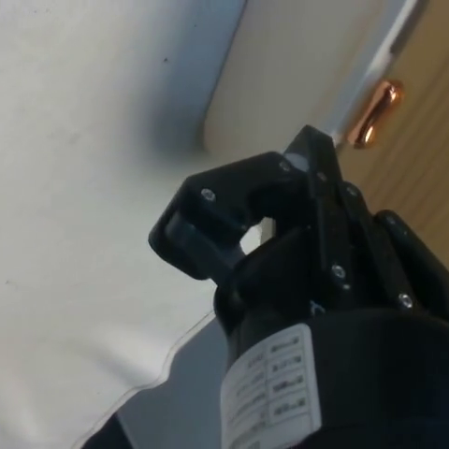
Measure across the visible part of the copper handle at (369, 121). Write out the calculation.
True size ≈ 4.5 cm
Edges: (353, 147), (397, 80)
Size in pixels = √((397 − 353)² + (147 − 80)²) = 80 px
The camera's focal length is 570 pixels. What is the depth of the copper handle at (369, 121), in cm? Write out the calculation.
Distance = focal length × true size ÷ size in pixels = 570 × 4.5 ÷ 80 = 32.1 cm
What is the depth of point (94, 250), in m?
0.530
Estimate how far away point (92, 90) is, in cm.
39.8
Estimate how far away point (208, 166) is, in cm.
53.2
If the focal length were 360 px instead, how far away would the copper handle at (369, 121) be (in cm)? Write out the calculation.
Distance = focal length × true size ÷ size in pixels = 360 × 4.5 ÷ 80 = 20.2 cm
